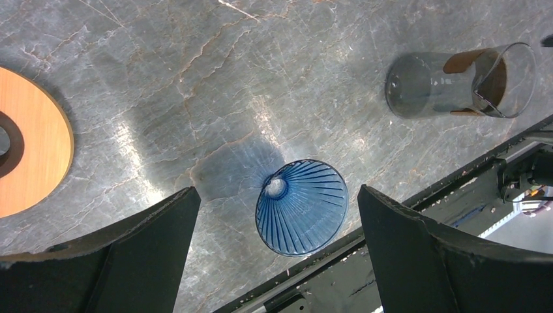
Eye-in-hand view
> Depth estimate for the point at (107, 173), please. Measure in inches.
The point at (107, 173) sits about 10 inches away.
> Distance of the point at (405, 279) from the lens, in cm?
9 centimeters.
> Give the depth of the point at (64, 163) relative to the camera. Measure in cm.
Roughly 23 centimeters from the viewpoint.
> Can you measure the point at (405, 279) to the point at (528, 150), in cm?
Roughly 59 centimeters.
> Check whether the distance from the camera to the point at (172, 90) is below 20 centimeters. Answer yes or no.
no
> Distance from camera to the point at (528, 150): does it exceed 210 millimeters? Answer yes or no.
yes
